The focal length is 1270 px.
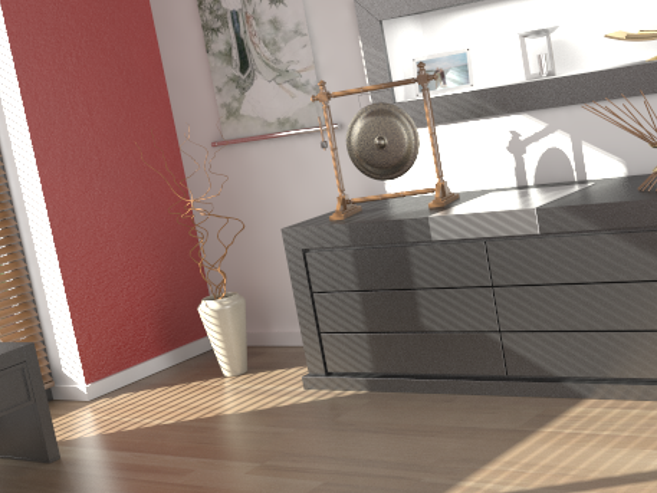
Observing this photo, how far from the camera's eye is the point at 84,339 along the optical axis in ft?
17.0

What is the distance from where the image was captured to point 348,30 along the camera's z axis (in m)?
4.94

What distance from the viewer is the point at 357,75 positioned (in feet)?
16.3

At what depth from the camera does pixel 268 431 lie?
13.9ft

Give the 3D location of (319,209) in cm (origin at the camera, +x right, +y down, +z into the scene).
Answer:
(-4, -15, 524)

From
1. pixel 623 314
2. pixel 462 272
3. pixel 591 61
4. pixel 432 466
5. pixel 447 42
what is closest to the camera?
pixel 432 466

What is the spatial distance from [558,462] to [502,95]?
5.16 feet

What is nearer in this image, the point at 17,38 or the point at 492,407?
the point at 492,407

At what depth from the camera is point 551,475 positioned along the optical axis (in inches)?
133

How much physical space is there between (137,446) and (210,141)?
1644 mm

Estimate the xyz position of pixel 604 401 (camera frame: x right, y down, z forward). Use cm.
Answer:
(84, 48, 393)

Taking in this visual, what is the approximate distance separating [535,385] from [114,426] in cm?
159

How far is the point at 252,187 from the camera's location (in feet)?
17.8

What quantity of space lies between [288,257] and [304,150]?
28.3 inches

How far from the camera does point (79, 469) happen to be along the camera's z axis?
4.21 meters

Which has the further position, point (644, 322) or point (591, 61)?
point (591, 61)

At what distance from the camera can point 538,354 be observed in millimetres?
4080

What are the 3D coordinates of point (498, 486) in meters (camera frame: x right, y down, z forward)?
(0.45, 0.63, 3.36)

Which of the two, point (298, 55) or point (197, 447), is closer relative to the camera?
point (197, 447)

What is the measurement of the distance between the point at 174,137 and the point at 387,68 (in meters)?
1.21

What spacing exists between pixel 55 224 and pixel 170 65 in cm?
94

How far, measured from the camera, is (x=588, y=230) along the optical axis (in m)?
3.90

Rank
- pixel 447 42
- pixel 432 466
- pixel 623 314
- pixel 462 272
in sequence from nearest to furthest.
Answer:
1. pixel 432 466
2. pixel 623 314
3. pixel 462 272
4. pixel 447 42
